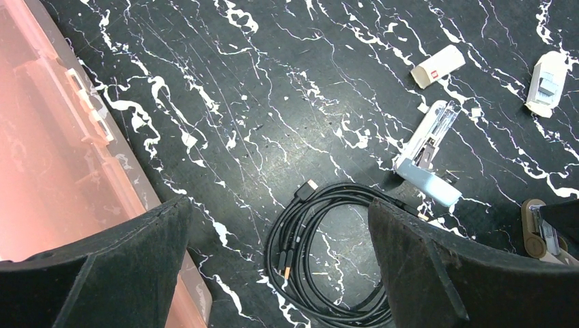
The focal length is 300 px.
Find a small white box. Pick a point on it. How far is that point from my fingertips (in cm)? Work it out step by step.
Where the fingertips would meet: at (279, 202), depth ≈ 14.9 cm
Small white box: at (438, 65), depth ≈ 34.0 cm
Forward = object depth - fingertip depth = 34.0 - 14.9 = 19.1 cm
Right of the fingertips ≈ 18.2 cm
Down from the fingertips ≈ -13.5 cm
Straight-line distance = √(forward² + right² + down²) = √(19.1² + 18.2² + (-13.5)²) = 29.6 cm
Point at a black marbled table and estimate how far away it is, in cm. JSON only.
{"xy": [287, 102], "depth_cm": 34.8}
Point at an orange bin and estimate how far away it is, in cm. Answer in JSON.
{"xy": [41, 164], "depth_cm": 21.4}
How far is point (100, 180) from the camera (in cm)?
21.3
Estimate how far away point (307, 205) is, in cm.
31.9
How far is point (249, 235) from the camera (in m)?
0.327
